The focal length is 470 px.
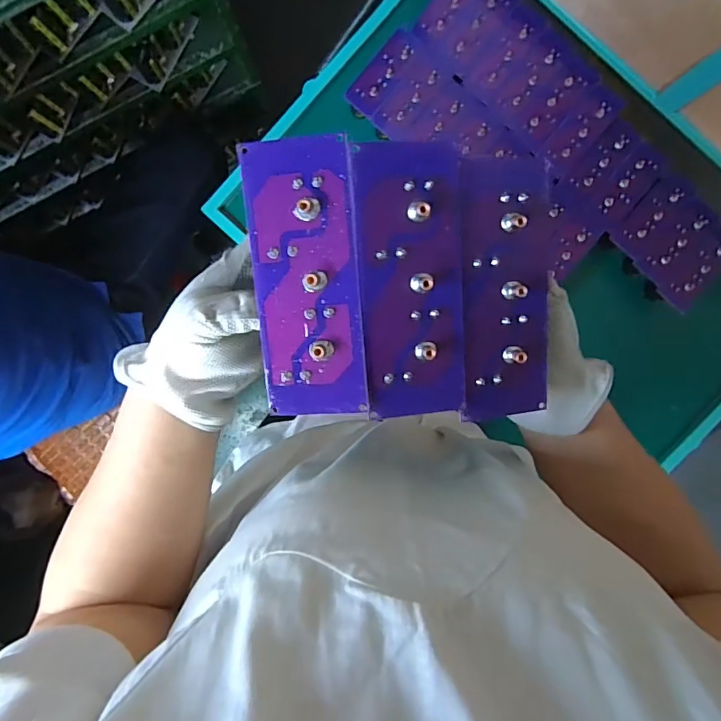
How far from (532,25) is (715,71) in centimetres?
29.6

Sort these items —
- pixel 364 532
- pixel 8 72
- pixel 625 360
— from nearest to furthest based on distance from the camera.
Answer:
pixel 364 532, pixel 8 72, pixel 625 360

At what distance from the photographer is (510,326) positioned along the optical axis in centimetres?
25.7

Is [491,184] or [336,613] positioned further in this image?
[491,184]

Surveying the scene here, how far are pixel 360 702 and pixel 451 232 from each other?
0.201 m

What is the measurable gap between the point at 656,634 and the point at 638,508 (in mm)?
161

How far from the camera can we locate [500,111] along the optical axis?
2.319 ft

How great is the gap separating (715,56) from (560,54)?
0.841ft

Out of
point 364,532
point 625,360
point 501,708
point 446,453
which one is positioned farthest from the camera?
point 625,360

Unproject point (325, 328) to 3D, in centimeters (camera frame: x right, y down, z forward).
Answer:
(-1.8, -1.7, 24.2)

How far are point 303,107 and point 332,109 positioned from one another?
0.048 metres

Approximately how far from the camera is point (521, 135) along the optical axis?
2.331 ft

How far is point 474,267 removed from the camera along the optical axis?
0.244 metres

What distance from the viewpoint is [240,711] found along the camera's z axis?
15.9cm

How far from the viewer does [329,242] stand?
232 mm

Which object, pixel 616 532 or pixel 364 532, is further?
pixel 616 532

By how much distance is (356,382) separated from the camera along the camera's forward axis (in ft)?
0.799

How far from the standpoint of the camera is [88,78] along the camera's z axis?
0.740 meters

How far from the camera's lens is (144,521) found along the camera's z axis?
0.301 metres

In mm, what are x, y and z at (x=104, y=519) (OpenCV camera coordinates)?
(-161, 100, 300)

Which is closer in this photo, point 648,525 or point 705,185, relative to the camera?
point 648,525

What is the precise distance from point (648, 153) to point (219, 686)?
82.7 centimetres

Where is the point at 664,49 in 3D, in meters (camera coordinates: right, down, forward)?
(0.357, -0.366, 0.545)
